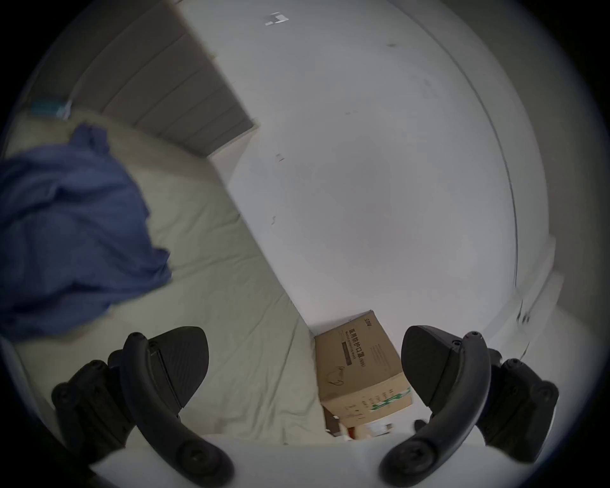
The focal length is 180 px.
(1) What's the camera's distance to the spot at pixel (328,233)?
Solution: It's roughly 1.127 meters from the lens.
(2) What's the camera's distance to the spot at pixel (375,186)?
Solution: It's roughly 1.071 meters from the lens.
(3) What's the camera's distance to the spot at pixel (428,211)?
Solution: It's roughly 1.111 meters from the lens.
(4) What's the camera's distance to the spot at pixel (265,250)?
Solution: It's roughly 1.136 meters from the lens.
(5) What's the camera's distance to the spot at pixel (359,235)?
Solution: It's roughly 1.136 meters from the lens.
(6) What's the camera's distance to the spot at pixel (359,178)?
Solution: It's roughly 1.057 meters from the lens.
